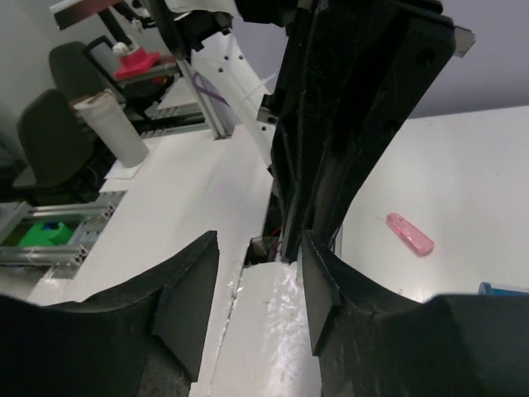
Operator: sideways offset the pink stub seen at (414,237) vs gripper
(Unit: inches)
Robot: Close to 8.5 in right.
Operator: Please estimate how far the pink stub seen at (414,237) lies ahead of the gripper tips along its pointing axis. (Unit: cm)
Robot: Looks like 18.1 cm.
